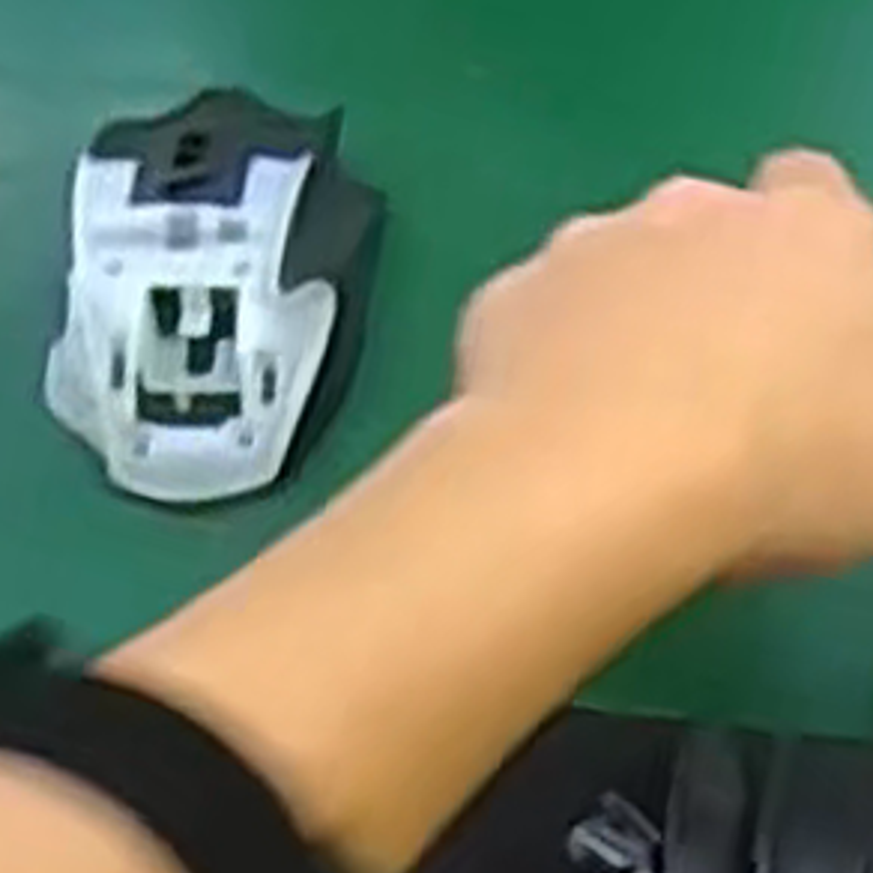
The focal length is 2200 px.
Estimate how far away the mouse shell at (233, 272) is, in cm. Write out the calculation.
Opposite edges: (214, 87), (212, 506)
Actual size ≈ 9.5 cm
Size in the image = √((214 - 212)² + (506 - 87)²) = 419 px
Depth = focal length · actual size / size in the image = 2200 · 9.5 / 419 = 49.9 cm
